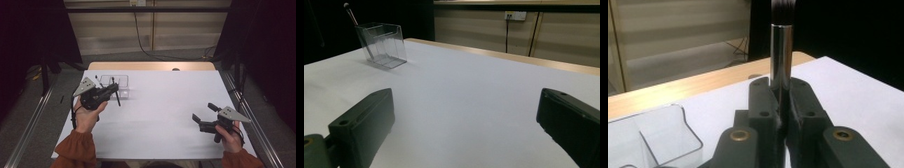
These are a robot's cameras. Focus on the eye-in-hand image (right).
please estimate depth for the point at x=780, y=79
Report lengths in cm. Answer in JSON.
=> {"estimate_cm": 9.1}
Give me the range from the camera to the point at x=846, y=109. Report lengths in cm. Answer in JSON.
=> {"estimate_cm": 47.5}
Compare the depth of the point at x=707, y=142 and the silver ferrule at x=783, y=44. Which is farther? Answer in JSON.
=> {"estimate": "point at x=707, y=142"}
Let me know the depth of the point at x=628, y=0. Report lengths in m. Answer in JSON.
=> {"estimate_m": 1.299}
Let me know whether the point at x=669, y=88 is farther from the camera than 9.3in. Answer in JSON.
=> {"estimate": true}
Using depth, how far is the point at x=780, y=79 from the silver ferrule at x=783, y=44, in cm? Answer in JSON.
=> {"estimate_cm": 1.3}
